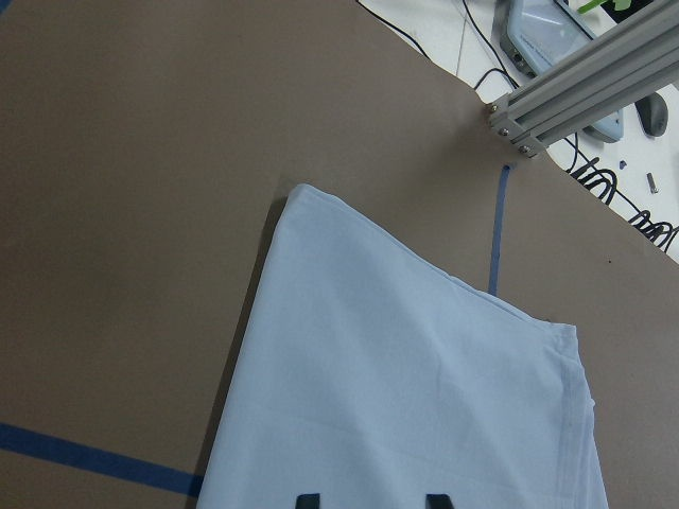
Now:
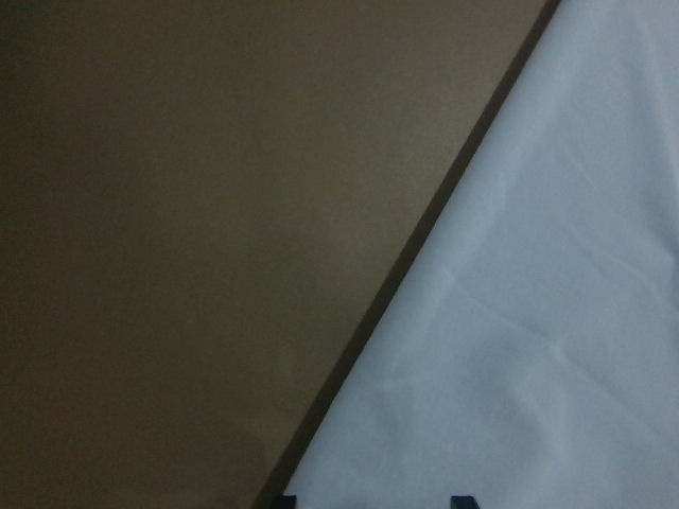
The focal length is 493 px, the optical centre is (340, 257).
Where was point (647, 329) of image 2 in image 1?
out of view
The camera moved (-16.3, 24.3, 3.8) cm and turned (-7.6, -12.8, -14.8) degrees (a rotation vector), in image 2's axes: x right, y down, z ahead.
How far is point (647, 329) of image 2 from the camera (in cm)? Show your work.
Match in image 1: out of view, so can't triangulate
Depth by eye: about 24.1 cm
